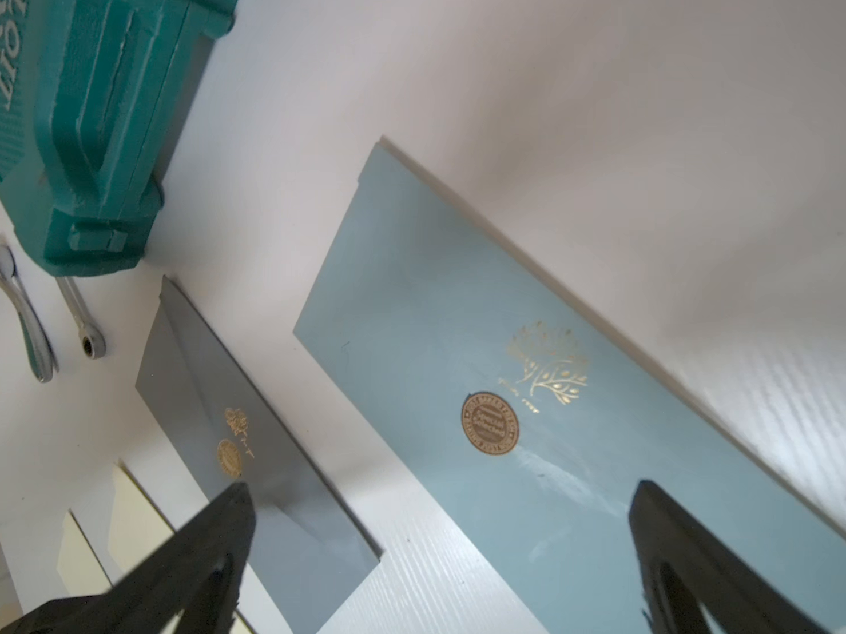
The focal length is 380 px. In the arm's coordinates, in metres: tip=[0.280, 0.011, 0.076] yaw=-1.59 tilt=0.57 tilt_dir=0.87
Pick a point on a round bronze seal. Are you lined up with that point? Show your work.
Round bronze seal: pixel (490, 424)
Going straight down, the gripper lands at: (517, 400)
Gap right in the picture ≈ -0.012 m
Gap up in the picture ≈ -0.013 m
Picture right, in the arm's axes = (cos(yaw), sin(yaw)) = (cos(-1.59), sin(-1.59)) = (-0.019, -1.000)
Picture up, in the arm's axes = (-sin(yaw), cos(yaw)) = (1.000, -0.019)
Move = gap right · picture right + gap up · picture up = -0.012 · (-0.019, -1.000) + (-0.013) · (1.000, -0.019) = (-0.013, 0.012) m
New position = tip + move = (0.280, 0.011) + (-0.013, 0.012) = (0.267, 0.023) m
Distance to move = √((-0.013)² + 0.012²) = 0.018 m
Lined up (within 0.02 m)? 0.018 < 0.02, so yes
